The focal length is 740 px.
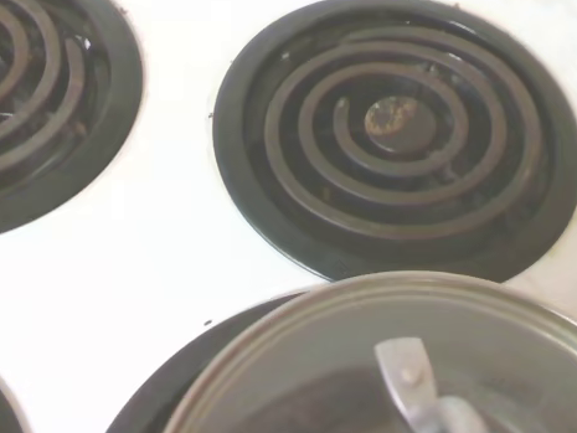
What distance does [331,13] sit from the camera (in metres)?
0.418

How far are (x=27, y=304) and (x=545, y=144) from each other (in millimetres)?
265

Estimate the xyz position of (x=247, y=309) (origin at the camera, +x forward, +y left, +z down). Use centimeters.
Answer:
(33.8, 1.9, 4.2)

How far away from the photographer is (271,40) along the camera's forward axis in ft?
1.338

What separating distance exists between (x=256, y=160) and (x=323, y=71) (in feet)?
0.222

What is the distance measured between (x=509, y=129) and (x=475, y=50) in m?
0.051

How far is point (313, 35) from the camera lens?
414 millimetres

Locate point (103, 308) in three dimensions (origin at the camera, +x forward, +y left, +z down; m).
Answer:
(0.336, 0.083, 0.041)

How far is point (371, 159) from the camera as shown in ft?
1.203

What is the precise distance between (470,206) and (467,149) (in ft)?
0.108

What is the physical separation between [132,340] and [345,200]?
11.9 cm

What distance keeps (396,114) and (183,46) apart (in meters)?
0.124

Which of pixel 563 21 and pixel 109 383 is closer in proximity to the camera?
pixel 109 383

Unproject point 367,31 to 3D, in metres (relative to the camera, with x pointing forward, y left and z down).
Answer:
(0.415, -0.044, -0.103)

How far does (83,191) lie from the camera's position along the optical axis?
36.3cm

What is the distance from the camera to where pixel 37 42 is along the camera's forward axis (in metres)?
0.400

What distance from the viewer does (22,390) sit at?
1.036 feet

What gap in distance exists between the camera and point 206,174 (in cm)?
37.2

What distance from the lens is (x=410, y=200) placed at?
0.356 m
